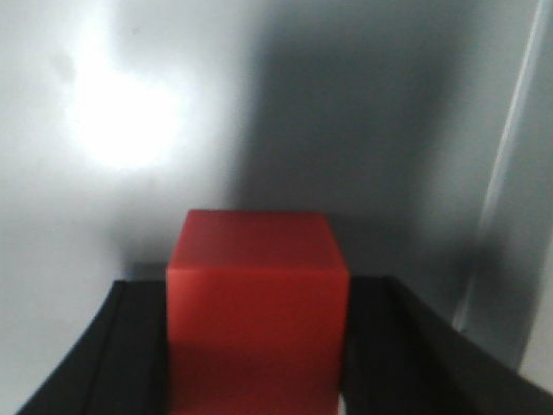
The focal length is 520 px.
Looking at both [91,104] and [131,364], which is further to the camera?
[91,104]

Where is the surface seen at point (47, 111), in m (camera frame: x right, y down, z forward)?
(-0.055, -0.023, 0.122)

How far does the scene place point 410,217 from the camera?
5.44 inches

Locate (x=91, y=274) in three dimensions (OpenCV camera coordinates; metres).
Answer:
(-0.050, 0.018, 0.138)

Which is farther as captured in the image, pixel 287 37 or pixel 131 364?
pixel 287 37

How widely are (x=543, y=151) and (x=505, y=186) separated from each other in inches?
0.64

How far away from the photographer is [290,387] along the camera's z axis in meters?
0.107

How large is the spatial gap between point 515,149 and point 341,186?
4.3 cm

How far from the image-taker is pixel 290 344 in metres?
0.104

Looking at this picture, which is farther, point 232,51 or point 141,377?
point 232,51

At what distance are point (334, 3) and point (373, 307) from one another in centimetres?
7.0

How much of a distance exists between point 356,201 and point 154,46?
0.209 ft

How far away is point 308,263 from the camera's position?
0.340 feet

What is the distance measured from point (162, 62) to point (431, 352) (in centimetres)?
8.5

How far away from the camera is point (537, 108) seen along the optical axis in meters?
0.124

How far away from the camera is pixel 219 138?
12.9 cm

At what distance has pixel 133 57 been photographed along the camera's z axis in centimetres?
12.0

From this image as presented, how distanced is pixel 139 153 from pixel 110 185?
11mm

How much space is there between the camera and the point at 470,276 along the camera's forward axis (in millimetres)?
142

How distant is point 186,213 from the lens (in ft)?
0.443

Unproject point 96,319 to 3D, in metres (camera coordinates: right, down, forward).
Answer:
(-0.034, 0.021, 0.099)
